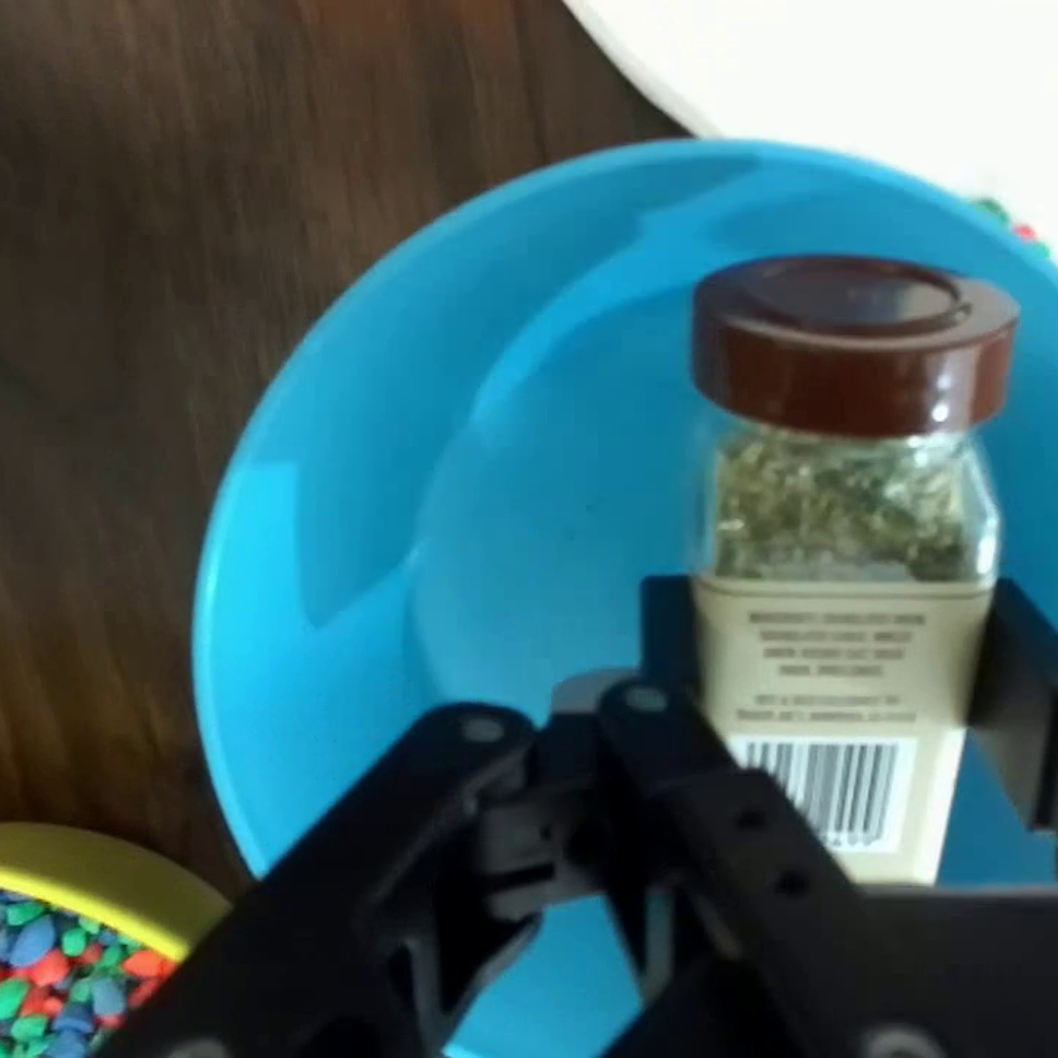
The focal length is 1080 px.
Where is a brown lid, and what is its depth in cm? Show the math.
Position in the image: (853, 347)
Opposite edges: (694, 333), (1008, 359)
Size in pixels = √((1008 - 694)² + (359 - 333)²) = 315 px
Real size ≈ 4.1 cm
Depth = focal length · real size / size in pixels = 1080 · 4.1 / 315 = 14.1 cm
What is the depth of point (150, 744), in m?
0.250
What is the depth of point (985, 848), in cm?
24.2
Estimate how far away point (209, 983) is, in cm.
8.3
